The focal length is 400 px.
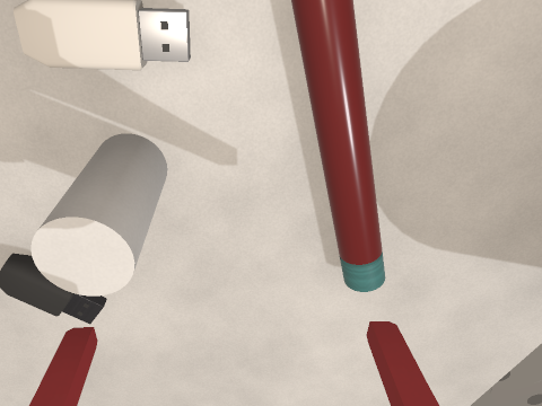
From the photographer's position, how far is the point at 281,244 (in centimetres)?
14.5

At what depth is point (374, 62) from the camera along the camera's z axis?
0.372 ft

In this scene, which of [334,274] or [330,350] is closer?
[334,274]

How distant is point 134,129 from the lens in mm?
119

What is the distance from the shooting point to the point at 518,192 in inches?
5.46

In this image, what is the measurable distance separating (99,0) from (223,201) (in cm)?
6.7

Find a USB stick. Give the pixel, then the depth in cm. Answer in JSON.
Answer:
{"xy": [102, 33], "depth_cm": 9.6}

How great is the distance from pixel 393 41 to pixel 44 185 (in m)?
0.114

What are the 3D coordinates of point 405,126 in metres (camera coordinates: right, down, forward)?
(0.040, -0.023, 0.124)

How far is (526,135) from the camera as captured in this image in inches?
5.04

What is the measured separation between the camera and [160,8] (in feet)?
0.336

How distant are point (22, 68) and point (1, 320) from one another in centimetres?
10.8

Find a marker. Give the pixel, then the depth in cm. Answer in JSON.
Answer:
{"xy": [342, 134], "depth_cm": 10.9}

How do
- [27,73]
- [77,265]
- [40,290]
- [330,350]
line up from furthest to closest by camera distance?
[330,350] > [40,290] > [27,73] > [77,265]

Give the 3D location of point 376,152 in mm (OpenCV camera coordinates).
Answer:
(32, -15, 128)

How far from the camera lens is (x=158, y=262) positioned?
146 millimetres

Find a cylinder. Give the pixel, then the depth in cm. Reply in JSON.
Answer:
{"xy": [103, 218], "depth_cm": 8.4}

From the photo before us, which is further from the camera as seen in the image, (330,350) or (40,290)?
(330,350)

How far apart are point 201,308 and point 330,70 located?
10.4 centimetres

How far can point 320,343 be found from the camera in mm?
174
